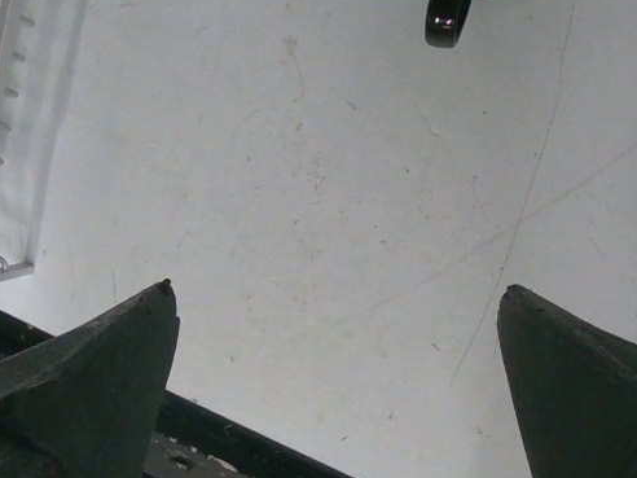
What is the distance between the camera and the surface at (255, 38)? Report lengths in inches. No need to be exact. It's about 14 in away.
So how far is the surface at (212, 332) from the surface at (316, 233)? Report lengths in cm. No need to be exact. roughly 11 cm
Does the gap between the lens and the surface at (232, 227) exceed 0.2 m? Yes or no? Yes.
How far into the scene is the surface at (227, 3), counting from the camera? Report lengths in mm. I'd estimate 365 mm.
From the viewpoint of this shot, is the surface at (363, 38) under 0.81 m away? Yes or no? Yes.
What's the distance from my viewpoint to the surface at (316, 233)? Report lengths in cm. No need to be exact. The surface at (316, 233) sits about 37 cm away.
